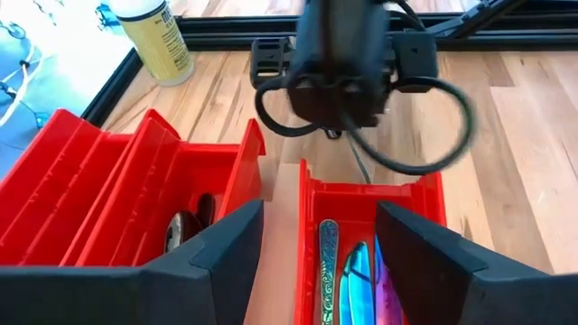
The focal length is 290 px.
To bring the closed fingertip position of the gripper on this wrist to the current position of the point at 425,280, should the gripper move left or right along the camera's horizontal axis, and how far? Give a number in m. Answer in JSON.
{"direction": "right", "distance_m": 0.024}

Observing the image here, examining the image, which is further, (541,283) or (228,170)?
(228,170)

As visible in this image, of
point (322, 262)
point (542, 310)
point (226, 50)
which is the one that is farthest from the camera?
point (226, 50)

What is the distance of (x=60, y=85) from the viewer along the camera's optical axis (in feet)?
7.405

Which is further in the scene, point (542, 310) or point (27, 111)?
point (27, 111)

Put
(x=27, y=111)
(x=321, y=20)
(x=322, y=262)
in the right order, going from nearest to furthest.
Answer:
(x=321, y=20) < (x=322, y=262) < (x=27, y=111)

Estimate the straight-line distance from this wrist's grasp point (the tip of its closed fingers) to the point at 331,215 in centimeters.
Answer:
18.7

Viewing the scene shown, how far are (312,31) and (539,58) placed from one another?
1.413 ft

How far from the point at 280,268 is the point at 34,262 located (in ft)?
0.733

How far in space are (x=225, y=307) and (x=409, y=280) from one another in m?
0.051

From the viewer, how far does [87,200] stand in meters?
0.316

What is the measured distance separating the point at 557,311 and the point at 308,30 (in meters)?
0.158

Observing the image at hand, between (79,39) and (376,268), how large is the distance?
337.5 cm

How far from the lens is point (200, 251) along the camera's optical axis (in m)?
0.066

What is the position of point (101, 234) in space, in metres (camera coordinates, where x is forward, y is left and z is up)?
(0.212, 0.139, -0.050)

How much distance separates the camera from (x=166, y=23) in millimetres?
394

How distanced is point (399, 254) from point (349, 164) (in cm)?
25.8

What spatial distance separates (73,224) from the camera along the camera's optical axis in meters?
0.299

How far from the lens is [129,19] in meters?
0.371

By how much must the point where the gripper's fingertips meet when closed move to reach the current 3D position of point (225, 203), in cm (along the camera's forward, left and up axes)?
(9.7, 5.7, -0.8)

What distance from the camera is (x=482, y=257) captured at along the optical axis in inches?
2.55

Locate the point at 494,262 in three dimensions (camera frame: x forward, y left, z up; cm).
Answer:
(6.3, -4.4, -2.1)

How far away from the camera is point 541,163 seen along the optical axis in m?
0.316

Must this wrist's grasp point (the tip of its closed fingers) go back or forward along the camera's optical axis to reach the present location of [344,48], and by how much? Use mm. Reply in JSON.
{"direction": "forward", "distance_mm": 39}

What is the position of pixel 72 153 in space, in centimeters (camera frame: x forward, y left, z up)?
(30.3, 22.9, 1.3)

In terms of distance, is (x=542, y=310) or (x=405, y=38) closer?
(x=542, y=310)

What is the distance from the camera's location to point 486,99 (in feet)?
1.238
